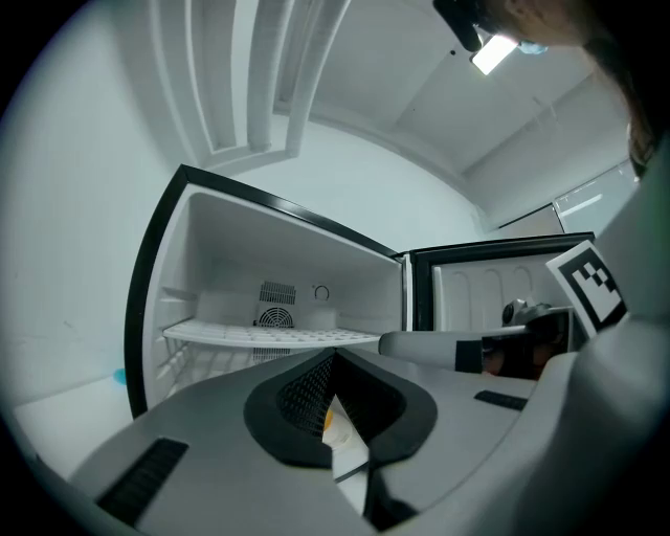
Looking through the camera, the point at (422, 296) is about 26.4 centimetres away.
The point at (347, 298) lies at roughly 42.9 centimetres from the camera.
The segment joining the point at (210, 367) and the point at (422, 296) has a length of 45.1 centimetres.
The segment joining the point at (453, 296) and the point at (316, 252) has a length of 25.6 centimetres.
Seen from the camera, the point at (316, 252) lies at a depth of 27.9 centimetres.
